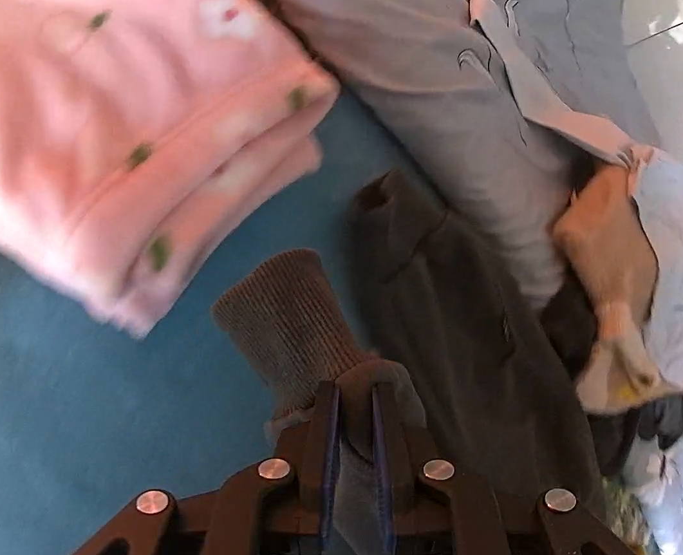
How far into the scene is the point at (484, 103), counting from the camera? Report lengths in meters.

around 0.333 meters

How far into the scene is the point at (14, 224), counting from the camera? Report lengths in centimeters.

around 13.3 centimeters

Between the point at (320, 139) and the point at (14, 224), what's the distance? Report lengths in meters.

around 0.230 meters

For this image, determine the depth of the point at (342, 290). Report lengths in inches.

around 11.3 inches

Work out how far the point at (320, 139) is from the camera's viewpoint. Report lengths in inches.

around 11.8 inches

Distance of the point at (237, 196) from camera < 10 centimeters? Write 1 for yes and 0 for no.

0

